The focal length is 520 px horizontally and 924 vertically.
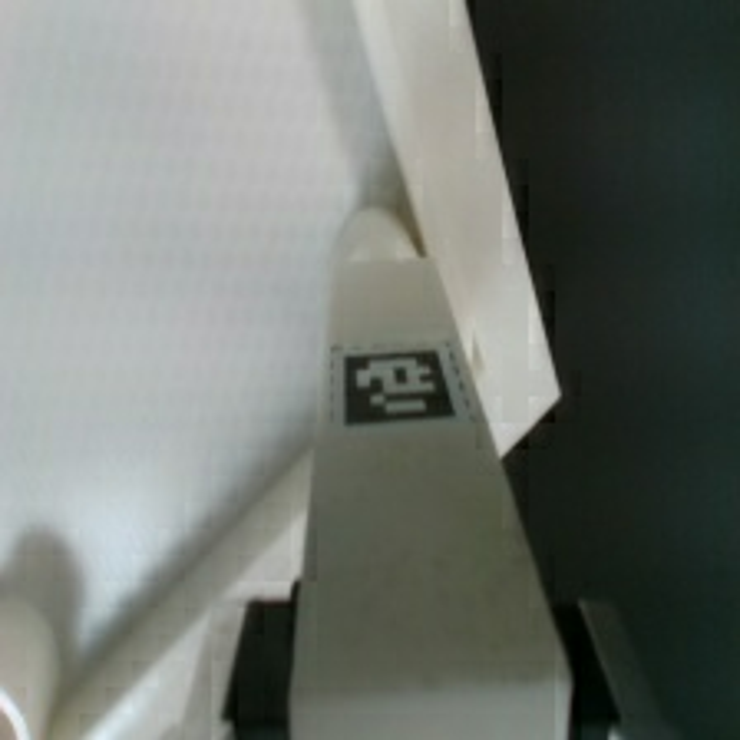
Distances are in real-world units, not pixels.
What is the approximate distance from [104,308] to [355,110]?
0.318ft

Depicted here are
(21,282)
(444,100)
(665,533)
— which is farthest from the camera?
(665,533)

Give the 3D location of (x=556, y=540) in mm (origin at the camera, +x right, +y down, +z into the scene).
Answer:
(79, 43, 227)

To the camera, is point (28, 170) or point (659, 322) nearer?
point (28, 170)

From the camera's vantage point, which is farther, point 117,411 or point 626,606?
point 626,606

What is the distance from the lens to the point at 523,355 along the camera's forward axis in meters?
0.178

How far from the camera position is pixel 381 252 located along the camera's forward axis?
0.567 feet

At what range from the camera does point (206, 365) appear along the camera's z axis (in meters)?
0.193

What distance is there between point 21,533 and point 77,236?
7.2 cm

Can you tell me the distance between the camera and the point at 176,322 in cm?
18.9

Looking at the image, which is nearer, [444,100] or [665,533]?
[444,100]

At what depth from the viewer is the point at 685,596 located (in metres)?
0.241

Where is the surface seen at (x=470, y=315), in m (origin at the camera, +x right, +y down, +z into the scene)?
(0.032, -0.009, 0.172)

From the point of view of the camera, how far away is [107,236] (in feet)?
0.591

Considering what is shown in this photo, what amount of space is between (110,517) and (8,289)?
58mm

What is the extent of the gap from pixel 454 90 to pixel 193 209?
0.092m

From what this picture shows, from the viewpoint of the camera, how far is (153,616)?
20.9 centimetres

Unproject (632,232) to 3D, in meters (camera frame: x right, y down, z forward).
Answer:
(0.099, -0.028, 0.201)

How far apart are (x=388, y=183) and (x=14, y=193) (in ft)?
0.411

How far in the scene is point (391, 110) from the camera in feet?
0.511

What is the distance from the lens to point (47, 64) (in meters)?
0.167

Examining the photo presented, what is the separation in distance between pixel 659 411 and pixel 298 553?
0.152m

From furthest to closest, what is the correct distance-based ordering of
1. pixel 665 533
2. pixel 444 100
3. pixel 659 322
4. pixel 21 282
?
pixel 665 533
pixel 659 322
pixel 21 282
pixel 444 100
